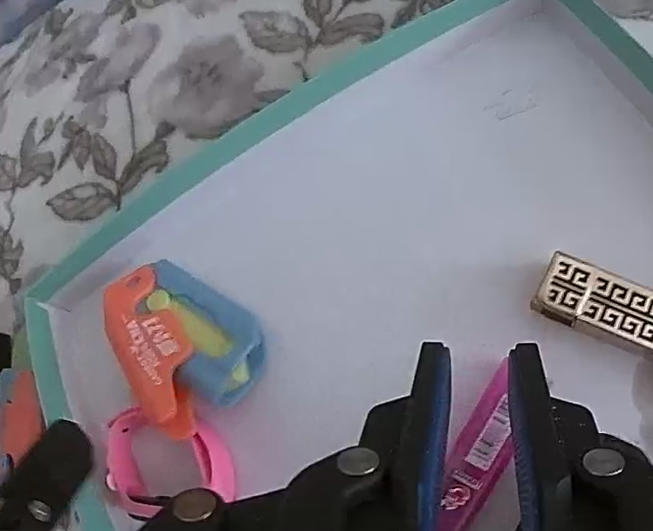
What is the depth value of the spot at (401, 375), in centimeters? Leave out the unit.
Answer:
19.7
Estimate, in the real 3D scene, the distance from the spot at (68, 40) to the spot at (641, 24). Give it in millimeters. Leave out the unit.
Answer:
379
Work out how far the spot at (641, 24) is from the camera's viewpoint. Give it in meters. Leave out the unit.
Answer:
0.205
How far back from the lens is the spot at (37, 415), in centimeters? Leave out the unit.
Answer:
23.9
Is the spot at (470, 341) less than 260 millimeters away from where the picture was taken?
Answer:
Yes.
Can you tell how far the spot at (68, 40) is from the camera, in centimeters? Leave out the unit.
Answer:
34.6
